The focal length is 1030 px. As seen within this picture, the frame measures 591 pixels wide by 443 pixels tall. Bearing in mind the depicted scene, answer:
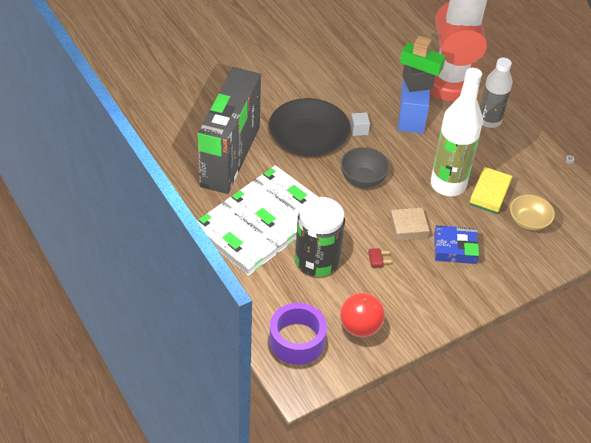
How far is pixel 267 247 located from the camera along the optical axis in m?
1.983

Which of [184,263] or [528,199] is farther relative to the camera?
[528,199]

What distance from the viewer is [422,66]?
215.6 cm

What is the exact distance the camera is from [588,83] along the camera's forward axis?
3384mm

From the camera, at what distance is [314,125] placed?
2231 millimetres

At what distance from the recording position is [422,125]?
7.270ft

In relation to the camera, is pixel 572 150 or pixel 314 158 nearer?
pixel 314 158

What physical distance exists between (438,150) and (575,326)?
92.6 cm

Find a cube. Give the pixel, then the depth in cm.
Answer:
(360, 124), 219.6 cm

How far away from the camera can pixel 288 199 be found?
2066 mm

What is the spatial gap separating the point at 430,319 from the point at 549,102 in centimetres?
161.4

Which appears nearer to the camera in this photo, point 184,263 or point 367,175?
point 184,263

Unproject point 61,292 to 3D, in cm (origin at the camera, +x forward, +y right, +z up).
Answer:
(274.2, -62.3, -19.0)

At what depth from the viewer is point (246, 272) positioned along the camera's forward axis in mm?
1963

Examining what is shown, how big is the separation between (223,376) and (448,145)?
2.296ft

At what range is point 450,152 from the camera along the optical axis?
2.027 metres

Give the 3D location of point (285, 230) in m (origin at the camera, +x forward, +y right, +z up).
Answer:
(2.012, -0.020, -0.018)

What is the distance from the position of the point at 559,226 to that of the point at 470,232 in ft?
0.646
